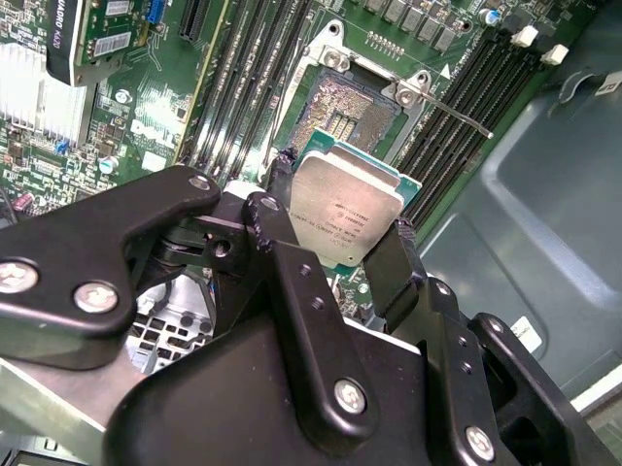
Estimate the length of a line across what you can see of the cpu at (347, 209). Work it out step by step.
Physical size ≈ 4.2 cm
Opposite edges: (293, 178), (385, 232)
Apparent size = √((385 - 293)² + (232 - 178)²) = 107 px
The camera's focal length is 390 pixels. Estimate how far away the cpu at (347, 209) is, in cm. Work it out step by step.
Depth = focal length × physical size / apparent size = 390 × 4.2 / 107 = 15.3 cm
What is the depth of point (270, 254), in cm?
8.9
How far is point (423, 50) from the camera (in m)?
0.206
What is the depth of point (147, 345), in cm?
29.5
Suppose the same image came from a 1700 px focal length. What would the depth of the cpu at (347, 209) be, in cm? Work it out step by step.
Depth = focal length × physical size / apparent size = 1700 × 4.2 / 107 = 66.7 cm
